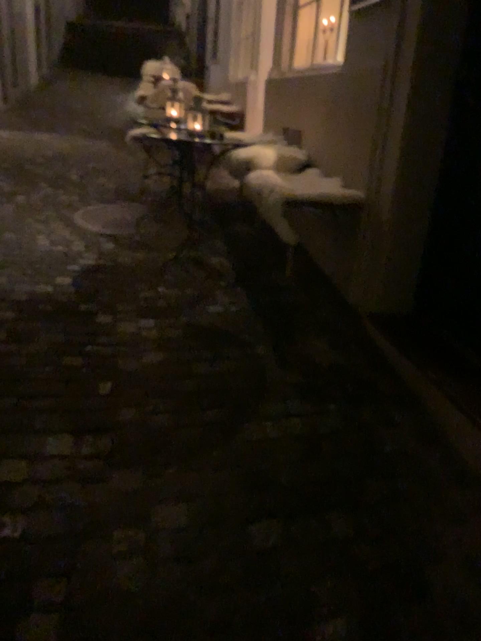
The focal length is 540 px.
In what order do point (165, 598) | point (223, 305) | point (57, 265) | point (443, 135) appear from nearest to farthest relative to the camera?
point (165, 598) < point (443, 135) < point (223, 305) < point (57, 265)

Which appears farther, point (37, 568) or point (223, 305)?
point (223, 305)

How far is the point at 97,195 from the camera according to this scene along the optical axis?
4.34m

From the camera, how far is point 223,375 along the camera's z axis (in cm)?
221

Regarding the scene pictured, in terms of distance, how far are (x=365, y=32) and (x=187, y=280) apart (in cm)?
153

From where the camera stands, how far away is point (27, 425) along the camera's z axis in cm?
184

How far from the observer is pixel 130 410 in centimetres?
199

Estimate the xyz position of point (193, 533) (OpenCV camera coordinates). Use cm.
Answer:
(-13, 62, 151)

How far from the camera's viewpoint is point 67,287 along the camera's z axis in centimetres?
286

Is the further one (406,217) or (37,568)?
(406,217)

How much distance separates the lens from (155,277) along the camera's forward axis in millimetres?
3070

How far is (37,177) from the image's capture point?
447 centimetres

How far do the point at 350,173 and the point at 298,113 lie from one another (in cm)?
130

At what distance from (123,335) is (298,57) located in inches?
122

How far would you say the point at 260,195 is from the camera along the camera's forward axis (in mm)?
2908

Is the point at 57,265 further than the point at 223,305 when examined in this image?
Yes

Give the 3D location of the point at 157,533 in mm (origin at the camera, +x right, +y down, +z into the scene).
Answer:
(-228, 614, 1505)

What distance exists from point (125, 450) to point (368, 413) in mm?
885

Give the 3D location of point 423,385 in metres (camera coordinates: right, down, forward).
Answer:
(0.70, 0.27, 2.05)

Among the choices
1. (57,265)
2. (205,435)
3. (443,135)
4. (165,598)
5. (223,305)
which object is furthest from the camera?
(57,265)

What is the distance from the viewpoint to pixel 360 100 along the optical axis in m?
2.61

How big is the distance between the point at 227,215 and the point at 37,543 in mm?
3093

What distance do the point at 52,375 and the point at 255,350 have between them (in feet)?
2.80
